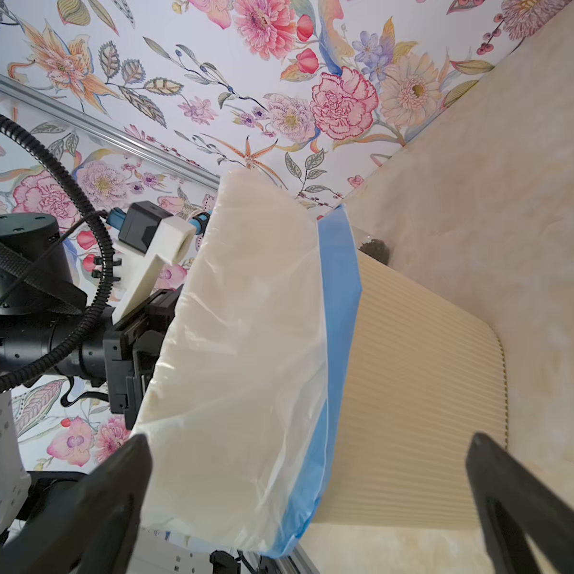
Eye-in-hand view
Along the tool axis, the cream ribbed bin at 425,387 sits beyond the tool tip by 122 millimeters.
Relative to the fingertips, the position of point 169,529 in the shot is lower.
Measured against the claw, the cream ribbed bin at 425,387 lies right.
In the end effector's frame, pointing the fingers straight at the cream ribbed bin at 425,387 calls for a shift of 88 millimeters to the right and 93 millimeters down.
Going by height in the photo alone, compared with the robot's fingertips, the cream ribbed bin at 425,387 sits higher.
